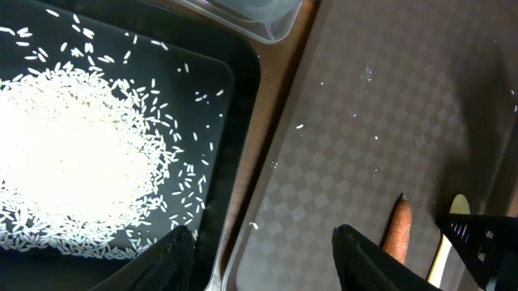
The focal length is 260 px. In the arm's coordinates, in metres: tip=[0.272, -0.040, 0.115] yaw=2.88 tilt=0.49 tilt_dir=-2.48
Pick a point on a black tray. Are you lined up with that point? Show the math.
Black tray: at (216, 52)
Spot straight below the gripper: (213, 177)
Offset right in the image ≈ 0.001 m
Offset up in the image ≈ 0.096 m
Image right, in the arm's axes = (cos(yaw), sin(yaw)) = (cos(2.88), sin(2.88)) = (-0.966, 0.259)
Image up, in the arm's axes = (-sin(yaw), cos(yaw)) = (-0.259, -0.966)
Move = offset right × image right + offset up × image up = 0.001 × (-0.966, 0.259) + 0.096 × (-0.259, -0.966) = (-0.026, -0.092) m
Goal = tip + move = (0.272, -0.040) + (-0.026, -0.092) = (0.246, -0.132) m
Distance to move = √((-0.026)² + (-0.092)²) = 0.096 m
Lined up (within 0.02 m)? 0.096 ≥ 0.02, so no
